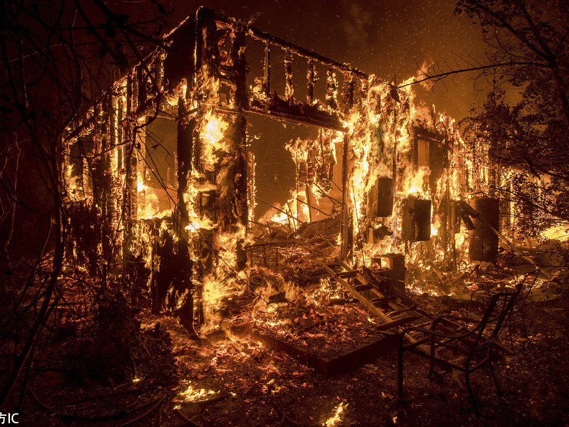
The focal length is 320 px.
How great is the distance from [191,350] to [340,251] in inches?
228

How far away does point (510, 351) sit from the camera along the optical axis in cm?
586

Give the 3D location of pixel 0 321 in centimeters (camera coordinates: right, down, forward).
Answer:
(-540, 204, 595)

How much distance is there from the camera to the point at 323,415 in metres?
4.27

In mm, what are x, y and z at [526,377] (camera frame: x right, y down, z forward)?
(3808, 2581, 5082)

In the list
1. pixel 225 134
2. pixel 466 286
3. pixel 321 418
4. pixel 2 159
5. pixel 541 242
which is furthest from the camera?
pixel 541 242

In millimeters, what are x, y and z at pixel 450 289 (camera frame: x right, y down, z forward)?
(5261, 2391, 10196)

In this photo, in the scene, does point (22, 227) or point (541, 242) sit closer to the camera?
point (22, 227)

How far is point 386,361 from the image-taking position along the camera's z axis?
569cm

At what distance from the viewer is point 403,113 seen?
1114 cm

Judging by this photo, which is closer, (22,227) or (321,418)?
(321,418)

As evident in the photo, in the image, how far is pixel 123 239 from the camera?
31.2ft

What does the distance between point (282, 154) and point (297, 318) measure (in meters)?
16.2

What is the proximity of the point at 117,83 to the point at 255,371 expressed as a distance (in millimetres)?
9475

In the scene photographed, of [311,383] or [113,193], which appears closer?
[311,383]

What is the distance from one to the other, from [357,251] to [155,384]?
673cm

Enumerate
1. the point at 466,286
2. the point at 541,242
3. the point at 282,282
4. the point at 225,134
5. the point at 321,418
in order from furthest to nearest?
the point at 541,242 > the point at 466,286 > the point at 282,282 > the point at 225,134 > the point at 321,418

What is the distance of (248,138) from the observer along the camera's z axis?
20.5 meters

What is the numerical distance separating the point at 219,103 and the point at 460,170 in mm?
12398

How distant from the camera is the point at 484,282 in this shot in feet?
34.7

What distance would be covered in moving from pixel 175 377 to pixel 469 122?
1078 centimetres

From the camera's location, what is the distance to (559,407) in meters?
4.34

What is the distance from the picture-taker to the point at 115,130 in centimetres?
1050
